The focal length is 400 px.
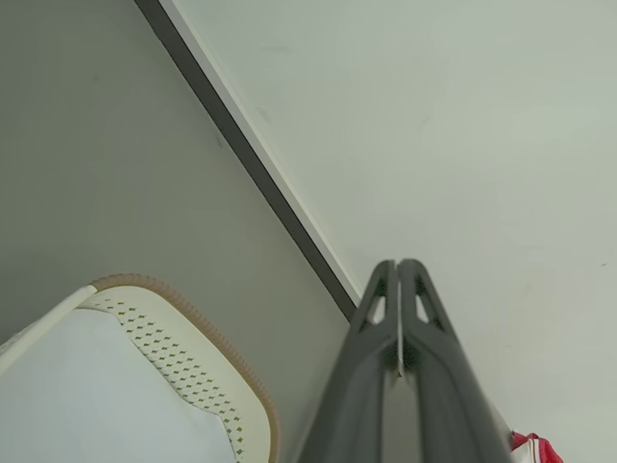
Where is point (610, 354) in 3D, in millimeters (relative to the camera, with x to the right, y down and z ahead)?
(706, 292, 795)

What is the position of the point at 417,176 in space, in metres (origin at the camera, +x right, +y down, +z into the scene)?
(0.208, -0.106, 0.733)

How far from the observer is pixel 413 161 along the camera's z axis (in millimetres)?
718

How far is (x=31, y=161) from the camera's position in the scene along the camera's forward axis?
527 millimetres

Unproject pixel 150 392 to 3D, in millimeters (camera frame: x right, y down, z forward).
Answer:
(-178, 185, 488)

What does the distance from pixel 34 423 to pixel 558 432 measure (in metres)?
1.200

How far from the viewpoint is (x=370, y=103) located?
2.267 ft

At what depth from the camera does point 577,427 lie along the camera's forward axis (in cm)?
95.8

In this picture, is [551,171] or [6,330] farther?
[551,171]

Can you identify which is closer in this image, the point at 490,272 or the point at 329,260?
the point at 490,272

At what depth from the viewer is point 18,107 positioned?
1.755 ft

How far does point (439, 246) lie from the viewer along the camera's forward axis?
2.624ft

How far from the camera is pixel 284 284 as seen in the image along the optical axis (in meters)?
0.841

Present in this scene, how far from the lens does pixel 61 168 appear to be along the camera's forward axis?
555 mm

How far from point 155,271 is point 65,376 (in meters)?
0.212

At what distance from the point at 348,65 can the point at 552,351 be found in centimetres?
79.0

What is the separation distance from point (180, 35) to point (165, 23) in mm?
29

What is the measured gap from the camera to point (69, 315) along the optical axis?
1.401 ft

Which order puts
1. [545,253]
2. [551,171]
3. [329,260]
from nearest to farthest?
1. [551,171]
2. [545,253]
3. [329,260]

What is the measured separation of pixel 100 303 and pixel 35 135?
24.4cm

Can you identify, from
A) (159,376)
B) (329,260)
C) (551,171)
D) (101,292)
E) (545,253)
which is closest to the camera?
(101,292)

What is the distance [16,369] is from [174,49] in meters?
0.574

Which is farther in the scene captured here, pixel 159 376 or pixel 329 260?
pixel 329 260
